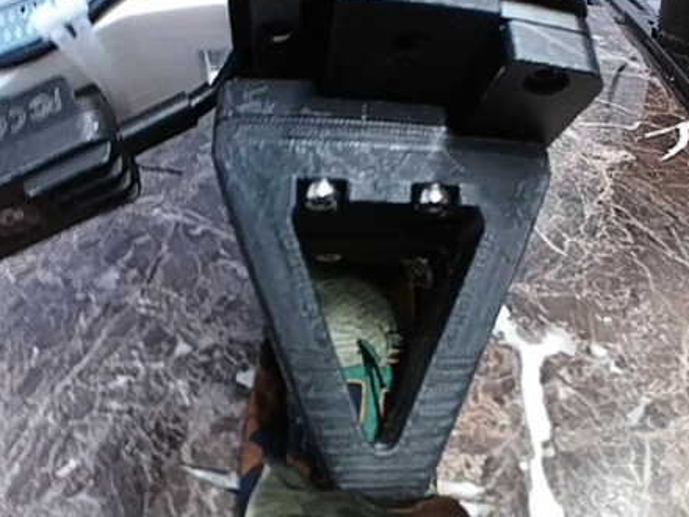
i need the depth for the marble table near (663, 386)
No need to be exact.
Roughly 13 centimeters.
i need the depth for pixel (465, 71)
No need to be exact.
Roughly 9 centimeters.
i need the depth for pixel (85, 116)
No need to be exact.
Roughly 10 centimeters.
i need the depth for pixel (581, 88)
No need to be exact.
Roughly 8 centimeters.
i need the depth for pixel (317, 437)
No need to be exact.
Roughly 9 centimeters.
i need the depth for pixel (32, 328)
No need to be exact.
Roughly 17 centimeters.
